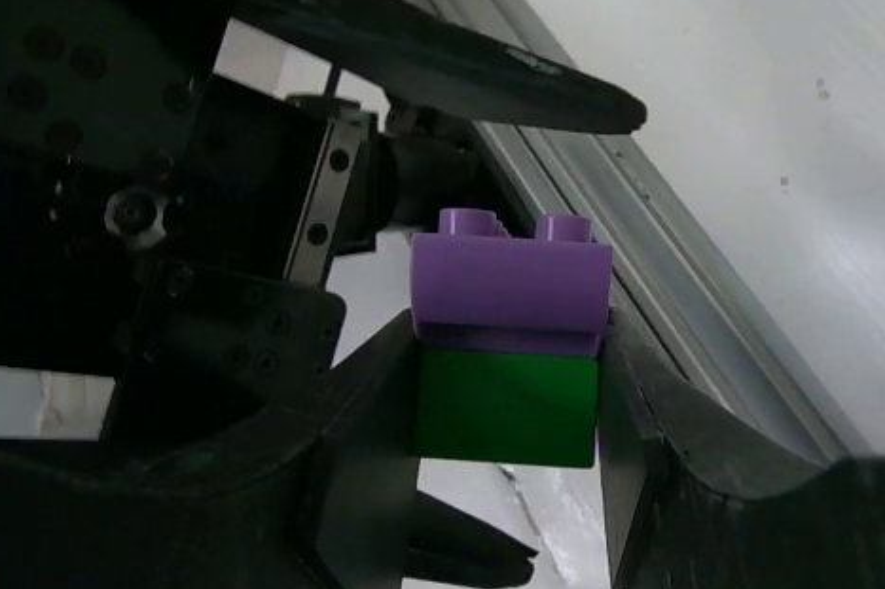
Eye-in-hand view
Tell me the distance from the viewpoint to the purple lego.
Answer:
Looks like 0.118 metres.
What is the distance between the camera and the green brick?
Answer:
Estimated at 0.124 metres.
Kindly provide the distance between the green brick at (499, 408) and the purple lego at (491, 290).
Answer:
approx 0.021 metres
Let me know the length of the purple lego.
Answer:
Maybe 0.031 metres.
